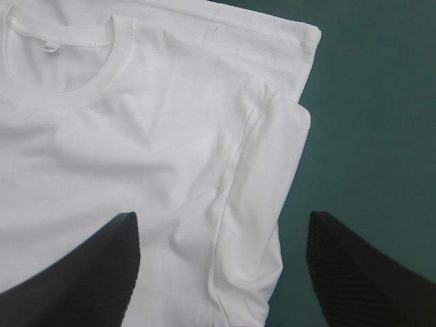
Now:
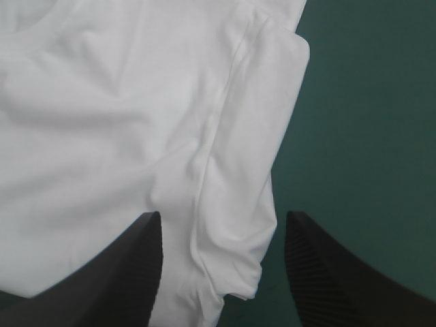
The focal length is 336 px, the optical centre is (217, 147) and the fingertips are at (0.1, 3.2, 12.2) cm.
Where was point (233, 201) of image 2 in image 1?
[245, 245]
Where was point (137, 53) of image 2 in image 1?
[167, 113]
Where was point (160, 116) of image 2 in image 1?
[184, 167]
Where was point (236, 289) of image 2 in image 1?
[246, 323]
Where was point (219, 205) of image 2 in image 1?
[233, 248]
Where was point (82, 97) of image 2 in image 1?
[118, 149]
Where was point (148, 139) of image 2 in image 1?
[172, 187]
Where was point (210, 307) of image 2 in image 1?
out of view
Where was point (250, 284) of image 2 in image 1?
[258, 320]
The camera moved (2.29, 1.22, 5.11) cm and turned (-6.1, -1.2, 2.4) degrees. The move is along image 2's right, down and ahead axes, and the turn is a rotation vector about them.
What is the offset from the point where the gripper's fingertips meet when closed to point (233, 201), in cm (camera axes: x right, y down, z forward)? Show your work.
Same point in image 1: (245, 245)
Lens distortion: small
With the camera's turn undone = (245, 245) rotated by (6.1, 1.2, -2.4) degrees = (255, 206)
Parallax in x = 255 − 233 = 22 px
Pixels from centre = 255 − 217 = 38 px
Depth = (focal length × move right − pixels from centre × move ahead) ÷ parallax = (336 × 2.29 − 38 × 5.11) ÷ 22 = (769.44 − 194.18) ÷ 22 = 575.26 ÷ 22 = 26.1 cm
Right of the camera = (x − centre x) × depth ÷ focal length = (233 − 217) × 26.1 ÷ 336 = 1.2 cm
Down from the camera = (y − centre y) × depth ÷ focal length = (201 − 147) × 26.1 ÷ 336 = 4.2 cm
Offset = (right, down, depth) − fingertips = (1.2, 4.2, 26.1) − (0.1, 3.2, 12.2) = (1.1, 1.0, 13.9) cm
Between the fingers? no
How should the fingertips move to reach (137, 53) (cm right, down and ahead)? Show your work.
Same point in image 1: (167, 113)
Lens distortion: small
With the camera's turn undone = (167, 113) rotated by (6.1, 1.2, -2.4) degrees = (171, 79)
Parallax in x = 171 − 137 = 34 px
Pixels from centre = 171 − 217 = -46 px
Depth = (focal length × move right − pixels from centre × move ahead) ÷ parallax = (336 × 2.29 − (-46) × 5.11) ÷ 34 = (769.44 − (-235.06)) ÷ 34 = 1004.5 ÷ 34 = 29.5 cm
Right of the camera = (x − centre x) × depth ÷ focal length = (137 − 217) × 29.5 ÷ 336 = -7.0 cm
Down from the camera = (y − centre y) × depth ÷ focal length = (53 − 147) × 29.5 ÷ 336 = -8.3 cm
Offset = (right, down, depth) − fingertips = (-7.0, -8.3, 29.5) − (0.1, 3.2, 12.2) = (-7.1, -11.5, 17.3) cm
Between the fingers? no
